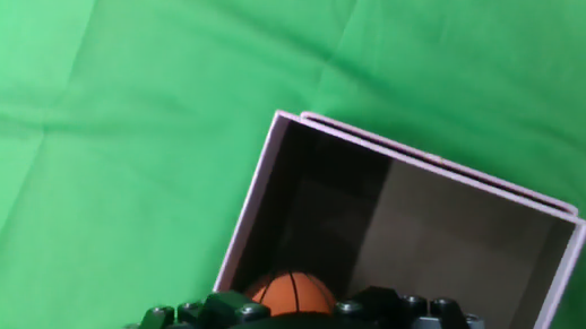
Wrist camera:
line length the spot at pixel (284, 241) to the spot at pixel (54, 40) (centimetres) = 22.3
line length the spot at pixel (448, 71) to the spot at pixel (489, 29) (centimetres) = 3.2
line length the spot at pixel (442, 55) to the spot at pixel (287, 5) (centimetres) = 10.2
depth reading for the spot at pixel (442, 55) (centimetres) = 29.0
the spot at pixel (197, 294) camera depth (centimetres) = 32.8
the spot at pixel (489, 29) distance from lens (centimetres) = 28.4
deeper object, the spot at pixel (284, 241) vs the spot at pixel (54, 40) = spot at pixel (54, 40)
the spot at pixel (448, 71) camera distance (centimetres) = 28.9
